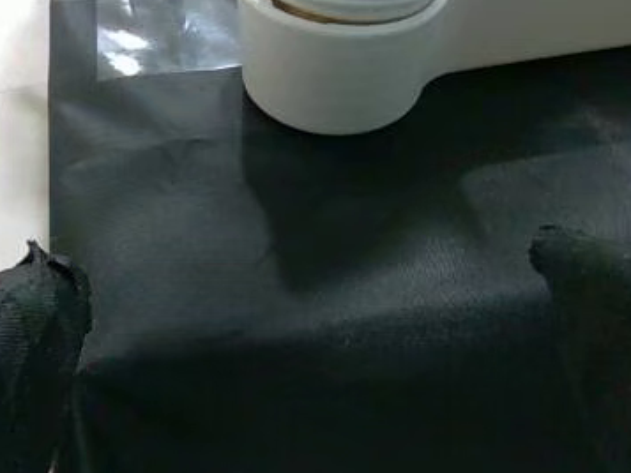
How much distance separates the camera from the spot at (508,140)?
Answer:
Approximately 20.5 cm
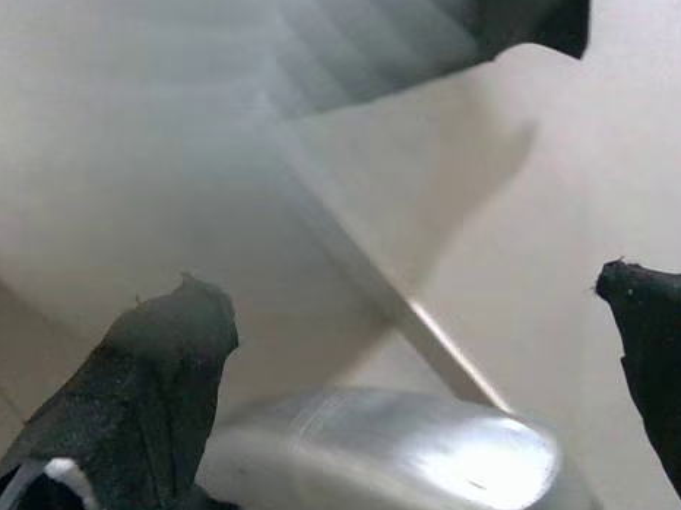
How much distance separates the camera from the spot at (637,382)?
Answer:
Approximately 9.3 cm
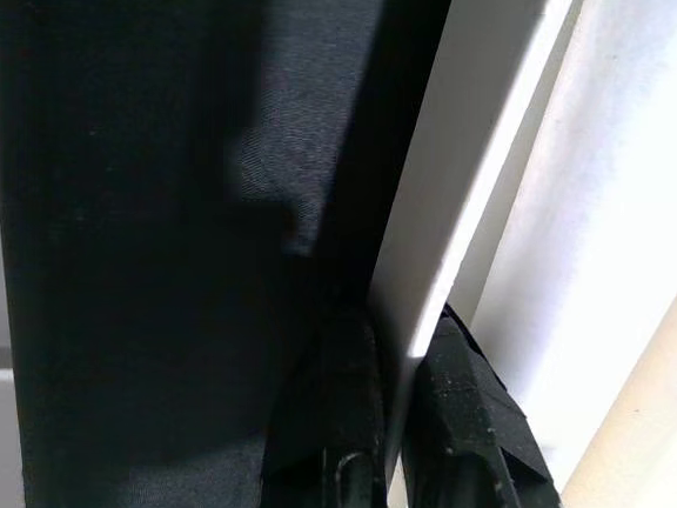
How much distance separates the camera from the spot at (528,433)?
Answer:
Approximately 6.6 cm
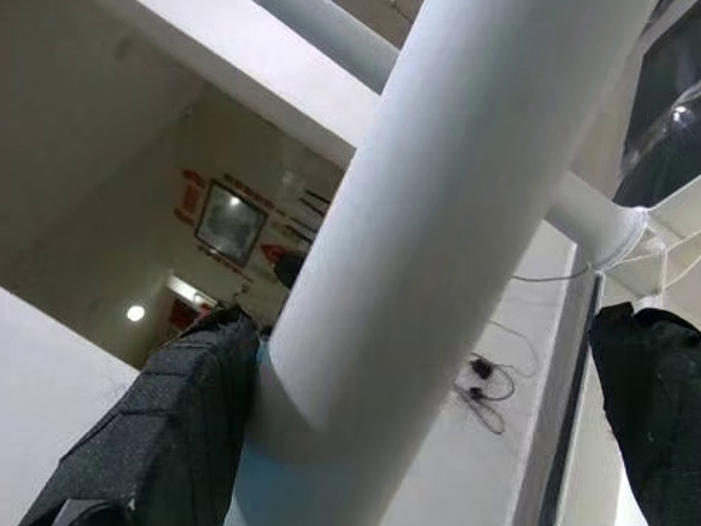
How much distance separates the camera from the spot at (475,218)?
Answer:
Approximately 7.3 cm
